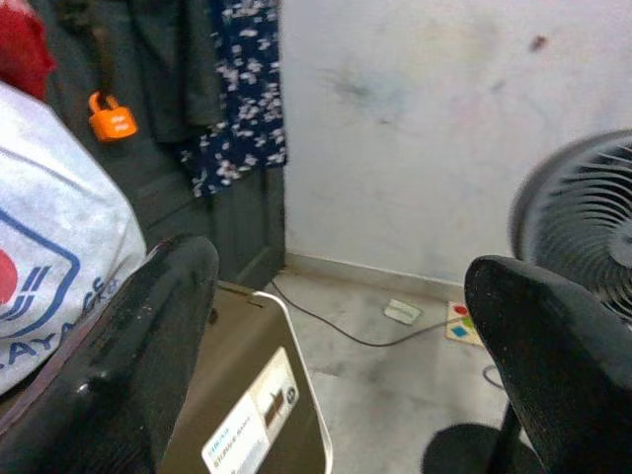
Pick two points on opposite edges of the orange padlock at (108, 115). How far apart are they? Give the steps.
Real span ≈ 6.4 cm
Opposite edges: (90, 125), (125, 107)
Span in pixels = √((125 − 90)² + (125 − 107)²) = 39 px
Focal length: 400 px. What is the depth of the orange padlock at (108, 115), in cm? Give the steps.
Distance from the camera = focal length × real span ÷ span in pixels = 400 × 6.4 ÷ 39 = 65.6 cm
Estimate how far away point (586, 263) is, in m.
0.524
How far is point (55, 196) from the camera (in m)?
0.285
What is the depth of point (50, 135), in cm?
31.6
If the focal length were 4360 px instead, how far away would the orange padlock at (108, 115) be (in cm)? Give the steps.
Distance from the camera = focal length × real span ÷ span in pixels = 4360 × 6.4 ÷ 39 = 715.5 cm
